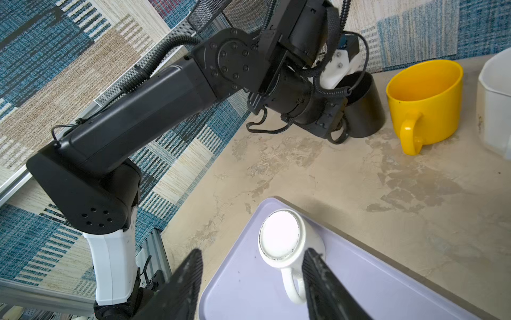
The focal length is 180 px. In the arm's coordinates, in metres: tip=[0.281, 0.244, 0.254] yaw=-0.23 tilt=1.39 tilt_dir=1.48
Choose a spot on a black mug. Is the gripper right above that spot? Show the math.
Black mug: pixel (365, 111)
Spot straight below the gripper: below the image
Error right in the image ≈ 0.142 m
Error up in the image ≈ 0.261 m
Image right, in the arm's axes = (cos(yaw), sin(yaw)) = (cos(-0.23), sin(-0.23)) = (0.974, -0.228)
Image up, in the arm's axes = (-sin(yaw), cos(yaw)) = (0.228, 0.974)
Move = error right × image right + error up × image up = 0.142 × (0.974, -0.228) + 0.261 × (0.228, 0.974) = (0.198, 0.222) m
New position = tip + move = (0.281, 0.244) + (0.198, 0.222) = (0.479, 0.466) m
Distance to move = √(0.198² + 0.222²) = 0.297 m
Lined up (within 0.02 m)? 0.297 ≥ 0.02, so no
